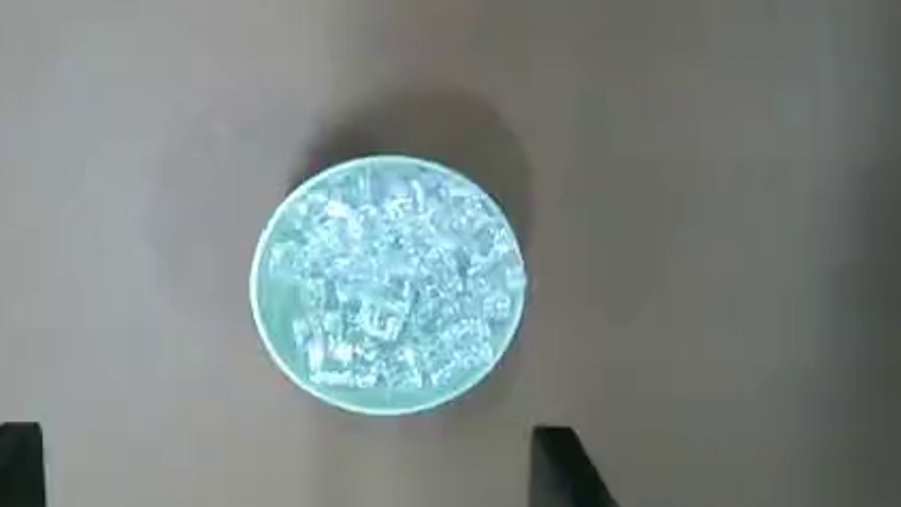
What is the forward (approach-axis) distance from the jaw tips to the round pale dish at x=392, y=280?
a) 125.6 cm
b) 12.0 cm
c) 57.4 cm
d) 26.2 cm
d

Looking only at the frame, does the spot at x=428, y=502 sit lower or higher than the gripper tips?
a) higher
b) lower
b

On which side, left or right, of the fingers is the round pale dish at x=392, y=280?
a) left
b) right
b

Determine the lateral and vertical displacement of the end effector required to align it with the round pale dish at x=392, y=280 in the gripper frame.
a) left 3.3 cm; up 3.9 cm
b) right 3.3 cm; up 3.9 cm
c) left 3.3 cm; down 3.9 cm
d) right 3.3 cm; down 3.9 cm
d

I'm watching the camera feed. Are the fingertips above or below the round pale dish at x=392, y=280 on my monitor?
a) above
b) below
b

